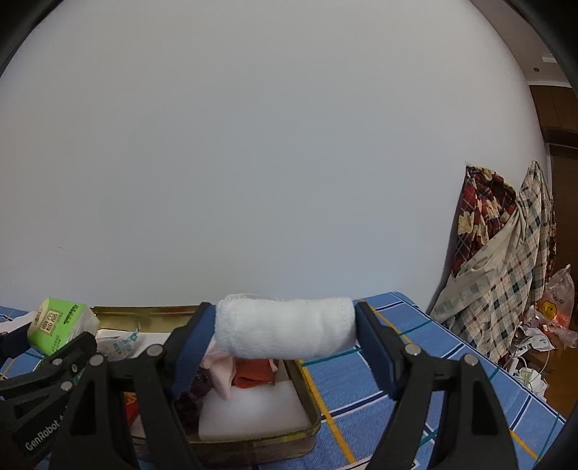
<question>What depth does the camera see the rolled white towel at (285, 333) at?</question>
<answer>95mm</answer>
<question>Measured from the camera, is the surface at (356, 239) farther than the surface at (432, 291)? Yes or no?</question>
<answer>no</answer>
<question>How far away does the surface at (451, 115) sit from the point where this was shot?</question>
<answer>346mm</answer>
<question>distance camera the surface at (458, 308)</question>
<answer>396mm</answer>
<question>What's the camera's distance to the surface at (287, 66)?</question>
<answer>242mm</answer>
